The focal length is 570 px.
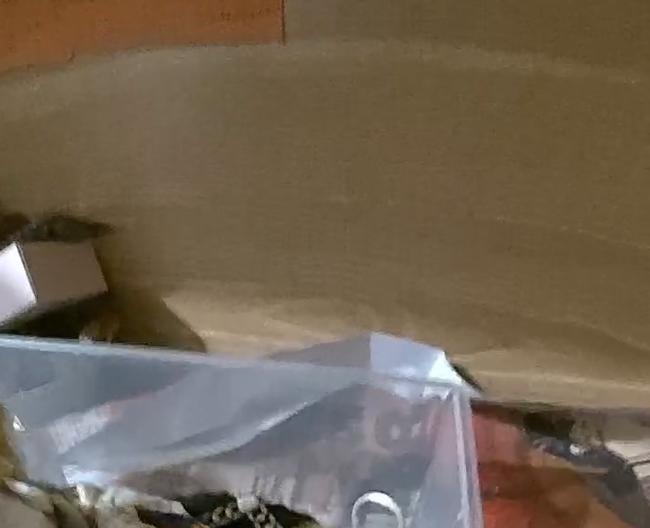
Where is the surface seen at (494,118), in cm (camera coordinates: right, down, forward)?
(7.9, -7.1, 25.5)

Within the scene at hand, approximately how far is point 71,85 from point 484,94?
8.49 inches

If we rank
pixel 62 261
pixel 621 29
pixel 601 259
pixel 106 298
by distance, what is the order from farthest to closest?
pixel 106 298, pixel 62 261, pixel 601 259, pixel 621 29

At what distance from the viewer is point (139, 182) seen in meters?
0.305

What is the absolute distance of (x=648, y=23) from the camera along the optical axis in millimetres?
219

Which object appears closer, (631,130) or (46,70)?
(631,130)

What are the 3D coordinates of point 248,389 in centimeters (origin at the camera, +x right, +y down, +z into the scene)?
(-3.1, 5.0, 22.4)

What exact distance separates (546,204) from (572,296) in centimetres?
5.1

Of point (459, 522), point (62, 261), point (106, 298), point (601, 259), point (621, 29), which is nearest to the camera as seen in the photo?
point (459, 522)

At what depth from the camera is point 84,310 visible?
307 mm

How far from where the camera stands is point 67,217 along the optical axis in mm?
308

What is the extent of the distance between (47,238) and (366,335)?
7.12 inches

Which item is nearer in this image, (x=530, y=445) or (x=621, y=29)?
(x=621, y=29)

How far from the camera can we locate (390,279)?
0.974ft

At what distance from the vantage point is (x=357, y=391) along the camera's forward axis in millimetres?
212

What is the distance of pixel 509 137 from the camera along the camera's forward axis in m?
0.257

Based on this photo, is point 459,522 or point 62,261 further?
point 62,261

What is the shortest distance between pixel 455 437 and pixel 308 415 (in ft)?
0.223

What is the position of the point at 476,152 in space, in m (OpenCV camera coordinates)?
(0.072, -0.056, 0.264)

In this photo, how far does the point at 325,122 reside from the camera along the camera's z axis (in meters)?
0.274

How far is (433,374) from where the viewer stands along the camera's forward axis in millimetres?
289

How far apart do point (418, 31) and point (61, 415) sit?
0.253 meters

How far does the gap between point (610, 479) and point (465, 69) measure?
0.744 feet
